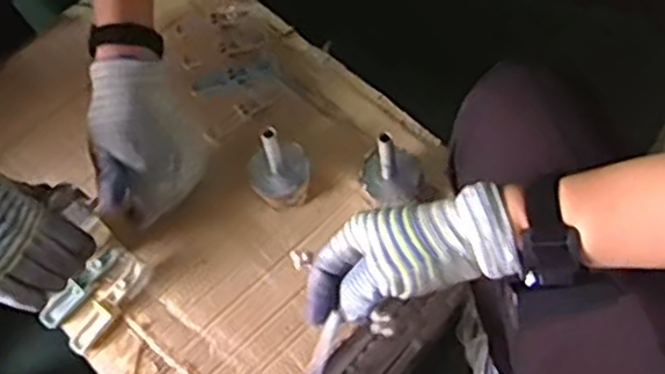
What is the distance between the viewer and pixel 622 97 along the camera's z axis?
133.9 cm

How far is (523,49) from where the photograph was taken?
139.9 centimetres

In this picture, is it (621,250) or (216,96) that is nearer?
(621,250)

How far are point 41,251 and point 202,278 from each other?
0.154 meters

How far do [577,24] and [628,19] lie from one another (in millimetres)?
87

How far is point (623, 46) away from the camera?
130.7 centimetres

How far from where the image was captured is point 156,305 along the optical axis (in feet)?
2.468

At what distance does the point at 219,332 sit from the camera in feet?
2.415

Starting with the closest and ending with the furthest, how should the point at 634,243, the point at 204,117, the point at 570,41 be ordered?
the point at 634,243
the point at 204,117
the point at 570,41

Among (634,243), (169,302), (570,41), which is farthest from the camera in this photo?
(570,41)

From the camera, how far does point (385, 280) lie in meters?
0.499

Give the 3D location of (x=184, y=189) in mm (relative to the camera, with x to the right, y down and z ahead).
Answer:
(-144, 2, 758)

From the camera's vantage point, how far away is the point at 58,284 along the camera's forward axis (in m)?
0.706

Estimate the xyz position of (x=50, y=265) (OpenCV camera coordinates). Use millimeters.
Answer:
(-250, 69, 695)

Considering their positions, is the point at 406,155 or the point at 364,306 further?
the point at 406,155

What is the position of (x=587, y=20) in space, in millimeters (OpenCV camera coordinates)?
(448, -293, 1318)

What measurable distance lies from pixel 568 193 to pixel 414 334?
514 millimetres

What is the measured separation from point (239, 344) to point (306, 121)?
260 millimetres

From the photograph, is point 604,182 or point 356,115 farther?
point 356,115

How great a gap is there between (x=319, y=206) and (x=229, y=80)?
0.188m

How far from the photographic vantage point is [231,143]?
836 mm

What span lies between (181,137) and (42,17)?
0.792 meters

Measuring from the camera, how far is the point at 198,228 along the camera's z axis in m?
0.798
